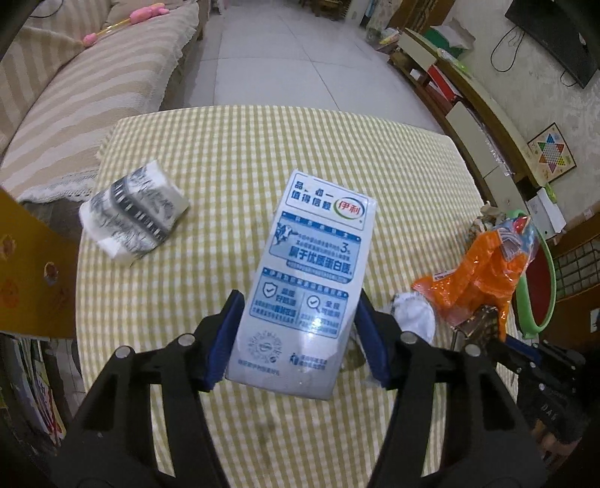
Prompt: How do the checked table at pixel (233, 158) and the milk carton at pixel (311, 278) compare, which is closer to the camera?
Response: milk carton

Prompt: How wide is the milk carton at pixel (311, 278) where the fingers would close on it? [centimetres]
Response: 5.1

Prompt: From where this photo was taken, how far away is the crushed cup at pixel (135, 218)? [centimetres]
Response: 14.5

